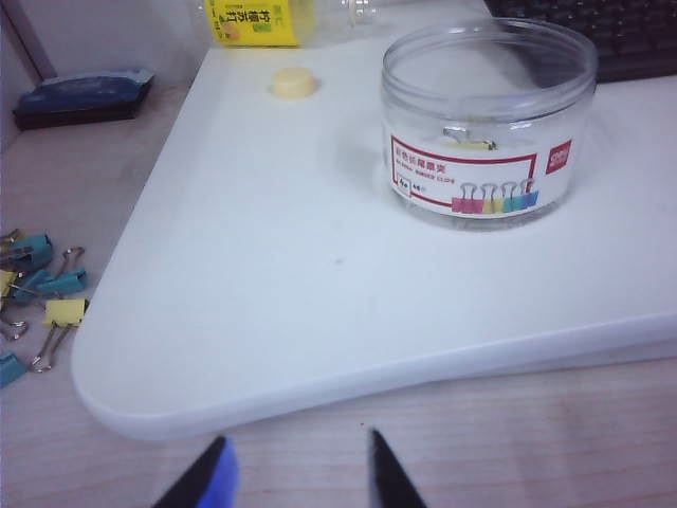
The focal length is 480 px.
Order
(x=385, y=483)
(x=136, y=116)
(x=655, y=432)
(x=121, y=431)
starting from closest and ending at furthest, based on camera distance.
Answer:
(x=385, y=483) < (x=121, y=431) < (x=655, y=432) < (x=136, y=116)

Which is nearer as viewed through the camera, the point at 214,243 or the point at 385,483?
the point at 385,483

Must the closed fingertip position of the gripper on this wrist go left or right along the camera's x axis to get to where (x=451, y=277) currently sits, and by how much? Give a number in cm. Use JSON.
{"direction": "right", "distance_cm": 5.5}

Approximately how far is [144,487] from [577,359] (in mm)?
206

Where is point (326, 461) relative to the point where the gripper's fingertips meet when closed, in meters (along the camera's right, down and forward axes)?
(0.000, 0.055, 0.121)

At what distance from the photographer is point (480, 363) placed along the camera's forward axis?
19.2 centimetres

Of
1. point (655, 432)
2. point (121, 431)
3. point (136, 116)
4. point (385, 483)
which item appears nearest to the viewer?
point (385, 483)

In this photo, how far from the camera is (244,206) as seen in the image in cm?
26.7

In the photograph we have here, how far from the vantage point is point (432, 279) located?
212 mm

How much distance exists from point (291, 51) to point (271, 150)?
0.570 ft

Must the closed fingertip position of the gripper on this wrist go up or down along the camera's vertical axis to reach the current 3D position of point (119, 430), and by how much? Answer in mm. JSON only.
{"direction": "down", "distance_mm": 29}

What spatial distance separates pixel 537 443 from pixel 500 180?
117 mm

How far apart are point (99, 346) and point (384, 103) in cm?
16.6

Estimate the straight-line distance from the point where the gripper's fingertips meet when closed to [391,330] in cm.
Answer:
10.3

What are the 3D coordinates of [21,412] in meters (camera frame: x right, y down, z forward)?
(-0.171, 0.082, 0.252)

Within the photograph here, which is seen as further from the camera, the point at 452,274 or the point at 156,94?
the point at 156,94

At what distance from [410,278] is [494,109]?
78 millimetres

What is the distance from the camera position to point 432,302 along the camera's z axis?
0.202 meters

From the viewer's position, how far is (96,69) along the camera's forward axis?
56.3 cm

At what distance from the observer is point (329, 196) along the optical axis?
26.6cm

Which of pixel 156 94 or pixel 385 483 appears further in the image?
pixel 156 94

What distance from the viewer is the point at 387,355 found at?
18.7cm

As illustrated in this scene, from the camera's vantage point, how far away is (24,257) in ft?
1.071

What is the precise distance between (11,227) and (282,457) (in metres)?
0.306

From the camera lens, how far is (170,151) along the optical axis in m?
0.321

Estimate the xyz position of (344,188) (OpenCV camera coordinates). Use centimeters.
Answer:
(-0.2, -3.7, 26.9)

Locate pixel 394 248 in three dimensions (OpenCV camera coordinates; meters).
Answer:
(0.022, -0.003, 0.229)
